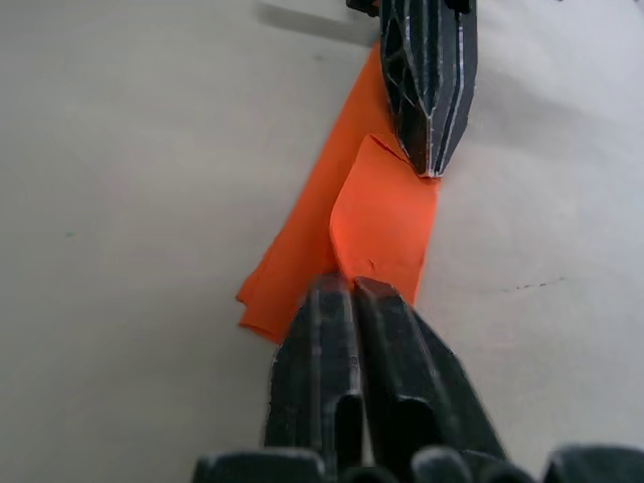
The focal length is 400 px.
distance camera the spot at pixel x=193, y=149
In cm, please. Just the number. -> 10.0
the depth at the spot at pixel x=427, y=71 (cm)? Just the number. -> 13.1
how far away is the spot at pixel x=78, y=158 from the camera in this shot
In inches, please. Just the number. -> 3.5
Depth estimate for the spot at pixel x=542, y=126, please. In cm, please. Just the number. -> 15.0
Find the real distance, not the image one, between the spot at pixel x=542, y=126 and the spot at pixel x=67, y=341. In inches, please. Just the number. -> 6.5
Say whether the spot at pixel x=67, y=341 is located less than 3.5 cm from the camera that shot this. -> no
